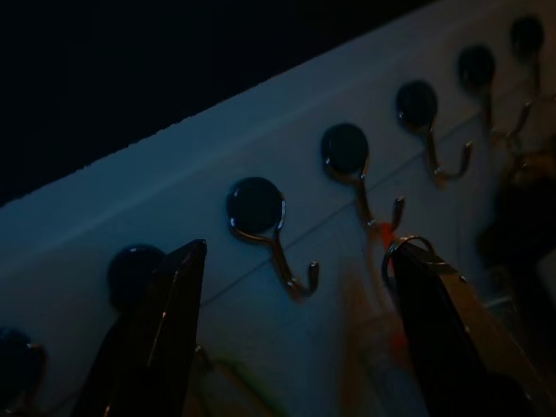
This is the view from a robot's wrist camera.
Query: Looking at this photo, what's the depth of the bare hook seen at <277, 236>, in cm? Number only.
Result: 12.8
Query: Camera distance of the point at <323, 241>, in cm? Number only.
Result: 13.9
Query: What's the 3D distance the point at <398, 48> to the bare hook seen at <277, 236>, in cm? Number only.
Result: 9.5
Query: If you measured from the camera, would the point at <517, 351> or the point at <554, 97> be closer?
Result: point at <517, 351>
